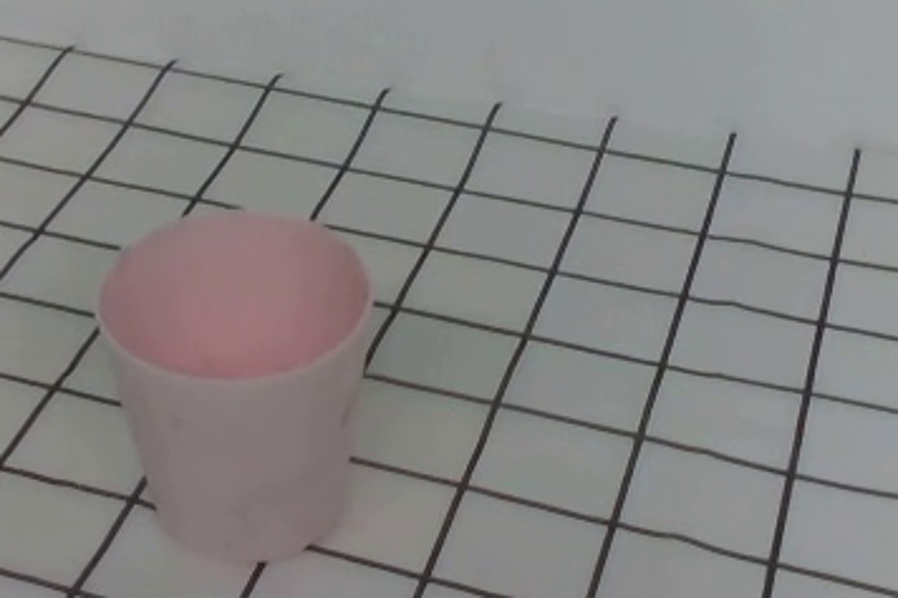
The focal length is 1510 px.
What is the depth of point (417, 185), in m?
0.591
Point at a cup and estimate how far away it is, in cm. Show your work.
Location: (235, 311)
Edges: (234, 213), (234, 558)
Apparent span = 558 − 213 = 345 px
True span ≈ 10.2 cm
Depth = focal length × true span / apparent span = 1510 × 10.2 / 345 = 44.6 cm
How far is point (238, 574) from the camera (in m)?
0.449
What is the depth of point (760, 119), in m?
0.603
